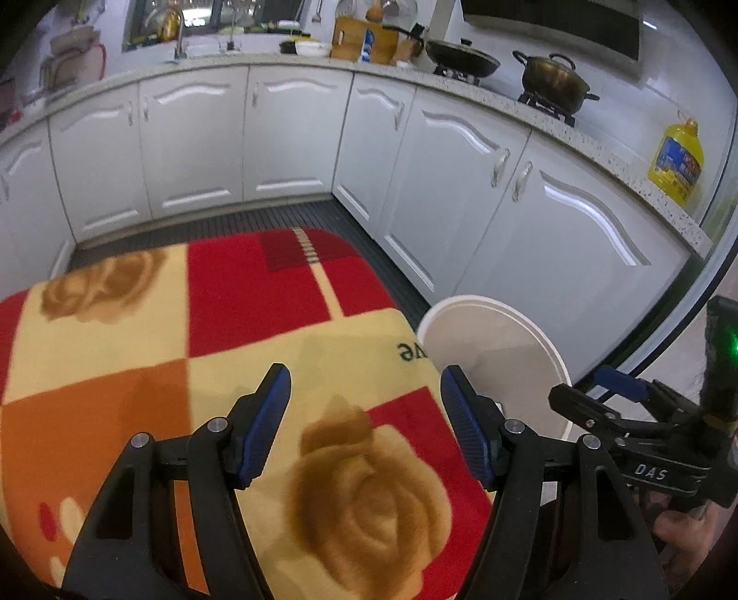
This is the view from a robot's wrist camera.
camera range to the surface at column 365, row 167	109.7 centimeters
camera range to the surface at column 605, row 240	40.8 centimeters
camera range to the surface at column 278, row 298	24.5 centimeters
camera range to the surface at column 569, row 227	47.8 centimeters
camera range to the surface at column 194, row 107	75.7 centimeters
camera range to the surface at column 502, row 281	67.8 centimeters
